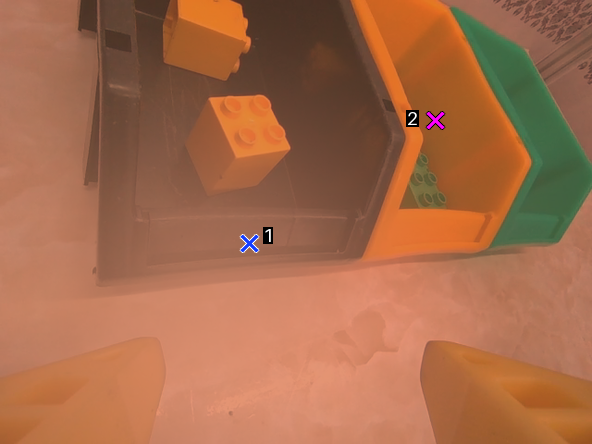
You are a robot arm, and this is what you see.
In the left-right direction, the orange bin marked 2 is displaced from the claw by one hundred eight millimetres to the right.
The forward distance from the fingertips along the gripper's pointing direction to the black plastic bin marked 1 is sixty-two millimetres.
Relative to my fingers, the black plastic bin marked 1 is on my left.
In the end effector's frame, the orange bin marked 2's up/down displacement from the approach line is twenty-two millimetres up.
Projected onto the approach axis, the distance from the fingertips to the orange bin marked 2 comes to two hundred thirteen millimetres.
